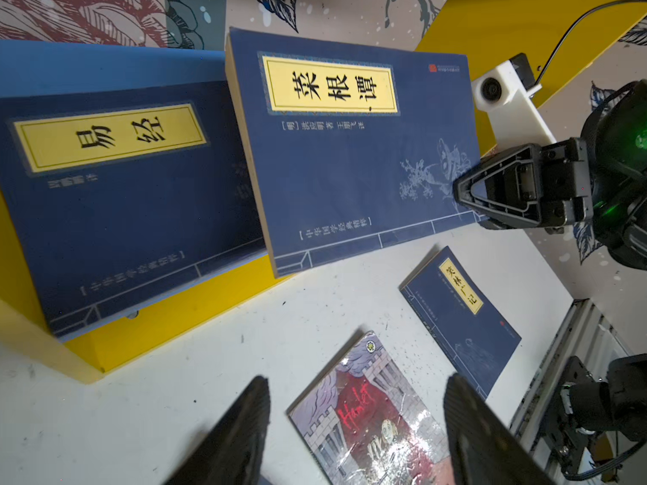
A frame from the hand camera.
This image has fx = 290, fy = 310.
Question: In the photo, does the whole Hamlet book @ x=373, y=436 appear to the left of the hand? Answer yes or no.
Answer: No.

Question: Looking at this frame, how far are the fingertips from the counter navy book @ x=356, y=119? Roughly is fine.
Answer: The gap from the gripper tips to the counter navy book @ x=356, y=119 is around 149 millimetres.

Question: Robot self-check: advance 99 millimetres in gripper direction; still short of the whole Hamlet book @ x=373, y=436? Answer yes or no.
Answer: Yes.

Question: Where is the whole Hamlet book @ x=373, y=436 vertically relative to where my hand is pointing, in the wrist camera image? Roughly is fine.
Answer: In the gripper frame, the whole Hamlet book @ x=373, y=436's up/down displacement from the approach line is 255 millimetres down.

